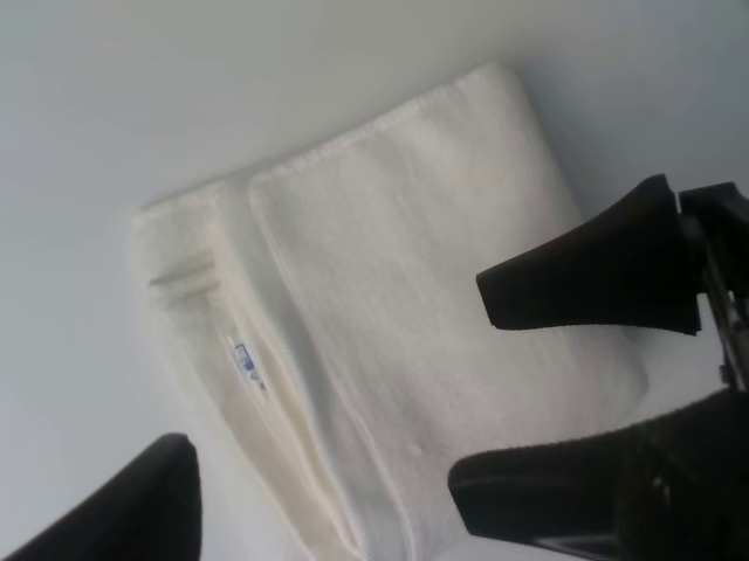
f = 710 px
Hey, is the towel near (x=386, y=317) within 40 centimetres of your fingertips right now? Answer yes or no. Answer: yes
